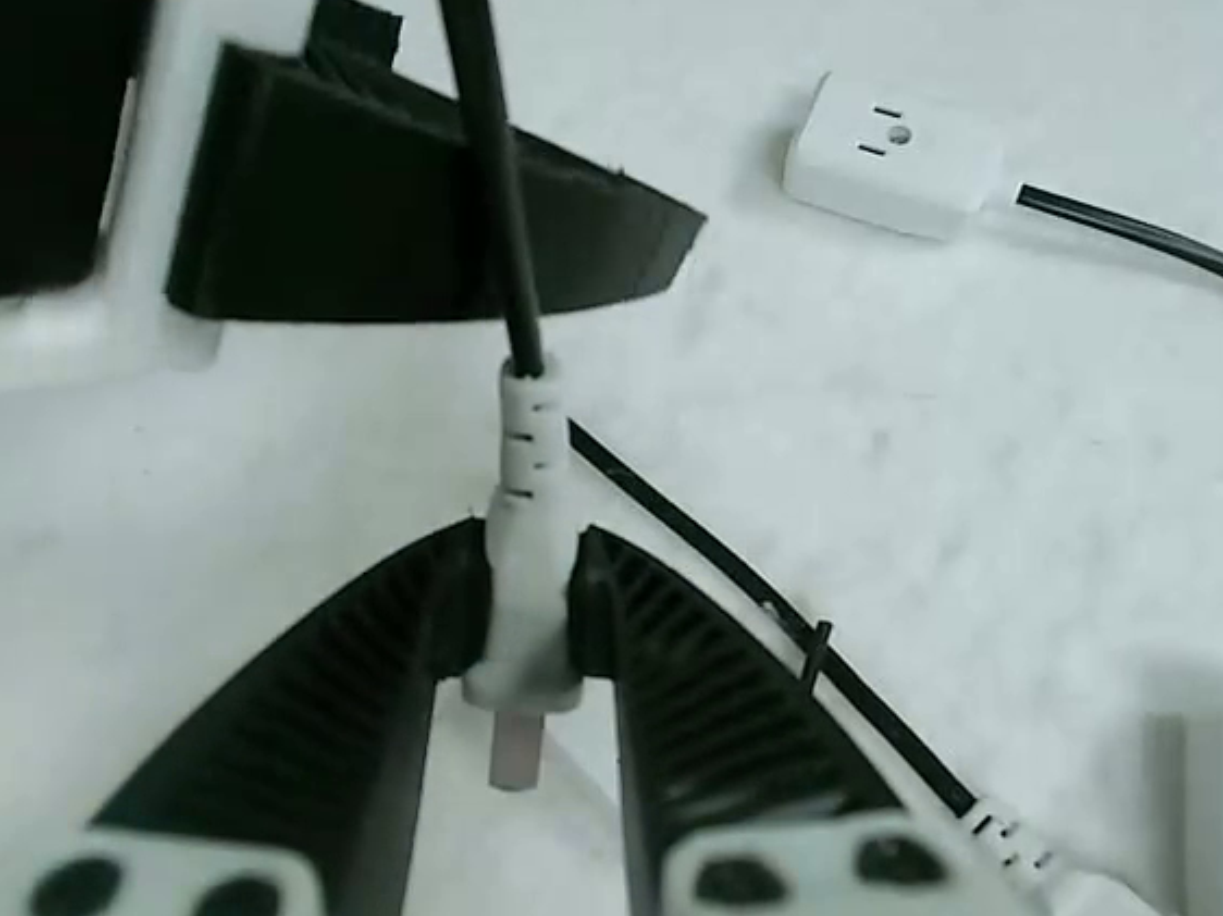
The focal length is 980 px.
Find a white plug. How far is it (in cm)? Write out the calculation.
Pixel: (886, 159)
Opposite edges: (799, 131), (995, 190)
Apparent size = √((995 − 799)² + (190 − 131)²) = 205 px
Physical size ≈ 5.2 cm
Depth = focal length × physical size ÷ apparent size = 980 × 5.2 ÷ 205 = 24.9 cm
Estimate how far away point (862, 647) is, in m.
0.219
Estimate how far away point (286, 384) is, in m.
0.261
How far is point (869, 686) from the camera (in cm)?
21.3
